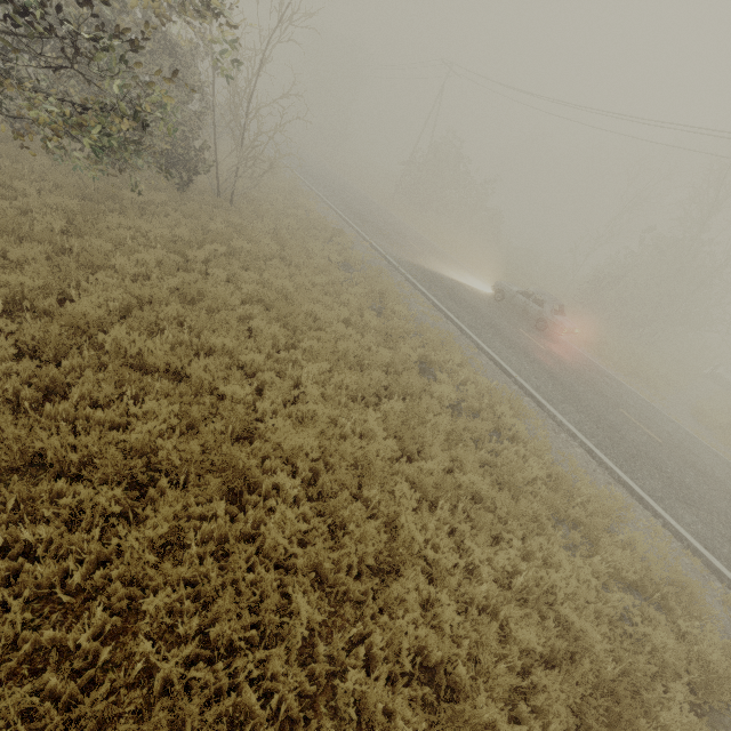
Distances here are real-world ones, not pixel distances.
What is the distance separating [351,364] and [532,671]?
6.31 meters

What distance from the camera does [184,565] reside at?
3869mm

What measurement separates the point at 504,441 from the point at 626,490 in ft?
11.6

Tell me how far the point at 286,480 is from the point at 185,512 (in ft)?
4.26

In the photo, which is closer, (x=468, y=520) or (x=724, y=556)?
(x=468, y=520)

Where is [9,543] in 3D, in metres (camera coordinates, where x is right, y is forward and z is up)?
(-3.63, 3.73, -1.81)

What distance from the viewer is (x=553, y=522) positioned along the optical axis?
21.9 ft

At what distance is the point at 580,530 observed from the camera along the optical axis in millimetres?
7098

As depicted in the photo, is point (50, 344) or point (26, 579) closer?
point (26, 579)

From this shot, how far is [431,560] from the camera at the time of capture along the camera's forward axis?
5.30m

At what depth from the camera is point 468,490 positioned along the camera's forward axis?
6609 millimetres

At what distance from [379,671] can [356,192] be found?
1304 inches

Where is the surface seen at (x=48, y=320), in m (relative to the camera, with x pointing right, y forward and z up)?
(-5.50, 6.34, 0.78)

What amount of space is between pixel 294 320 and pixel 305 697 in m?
7.22

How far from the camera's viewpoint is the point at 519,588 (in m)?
5.59

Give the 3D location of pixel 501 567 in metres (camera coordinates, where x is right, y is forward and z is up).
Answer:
(2.14, 5.73, -3.16)

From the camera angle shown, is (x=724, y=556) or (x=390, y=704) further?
(x=724, y=556)

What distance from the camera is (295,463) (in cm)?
583

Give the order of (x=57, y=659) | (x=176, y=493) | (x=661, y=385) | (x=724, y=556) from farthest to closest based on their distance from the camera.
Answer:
(x=661, y=385), (x=724, y=556), (x=176, y=493), (x=57, y=659)

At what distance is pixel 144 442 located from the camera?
501 cm

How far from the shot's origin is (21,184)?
9.42 m

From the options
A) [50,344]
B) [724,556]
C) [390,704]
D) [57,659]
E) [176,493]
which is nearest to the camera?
[57,659]
